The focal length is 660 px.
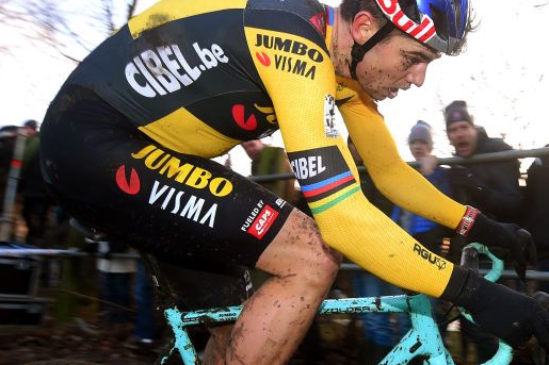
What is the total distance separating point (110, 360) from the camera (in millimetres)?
5618

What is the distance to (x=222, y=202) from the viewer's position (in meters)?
2.16

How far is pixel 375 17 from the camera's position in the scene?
88.3 inches

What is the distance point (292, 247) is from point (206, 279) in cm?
49

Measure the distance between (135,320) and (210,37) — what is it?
458cm

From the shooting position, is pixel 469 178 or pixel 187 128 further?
pixel 469 178

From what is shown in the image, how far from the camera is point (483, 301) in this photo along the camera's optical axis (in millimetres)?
1917

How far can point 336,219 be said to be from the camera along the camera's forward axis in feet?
6.46

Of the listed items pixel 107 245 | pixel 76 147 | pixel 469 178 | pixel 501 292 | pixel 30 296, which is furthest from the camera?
pixel 30 296

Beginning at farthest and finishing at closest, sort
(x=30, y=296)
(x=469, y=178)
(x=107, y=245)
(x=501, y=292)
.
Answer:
1. (x=30, y=296)
2. (x=107, y=245)
3. (x=469, y=178)
4. (x=501, y=292)

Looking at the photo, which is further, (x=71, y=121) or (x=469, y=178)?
(x=469, y=178)

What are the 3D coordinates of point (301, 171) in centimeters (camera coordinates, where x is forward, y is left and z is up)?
(199, -8, 3)

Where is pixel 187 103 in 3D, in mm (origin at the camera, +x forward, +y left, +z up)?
(2274, 284, 257)

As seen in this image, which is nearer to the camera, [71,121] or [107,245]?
[71,121]

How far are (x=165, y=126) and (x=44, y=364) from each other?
0.93m

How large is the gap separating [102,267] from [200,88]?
14.8 ft

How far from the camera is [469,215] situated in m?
2.51

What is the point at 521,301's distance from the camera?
1.87 meters

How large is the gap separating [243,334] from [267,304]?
0.40 ft

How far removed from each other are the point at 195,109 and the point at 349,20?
1.98ft

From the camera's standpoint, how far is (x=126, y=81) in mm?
2322

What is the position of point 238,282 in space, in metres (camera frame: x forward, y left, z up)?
(2.52, 0.14, -0.38)

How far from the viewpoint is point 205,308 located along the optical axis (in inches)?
96.1
